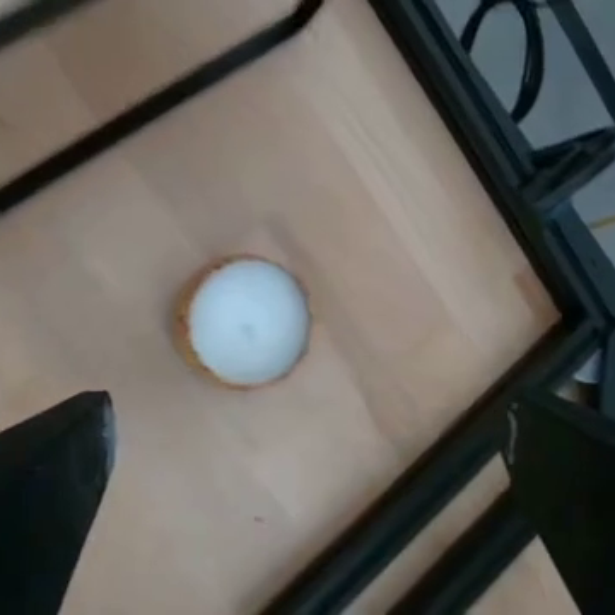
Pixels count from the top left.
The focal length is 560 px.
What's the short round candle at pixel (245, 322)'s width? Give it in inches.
Maybe 2.3 inches.
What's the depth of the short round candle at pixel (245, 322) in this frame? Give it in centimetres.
Depth: 24.4 centimetres.
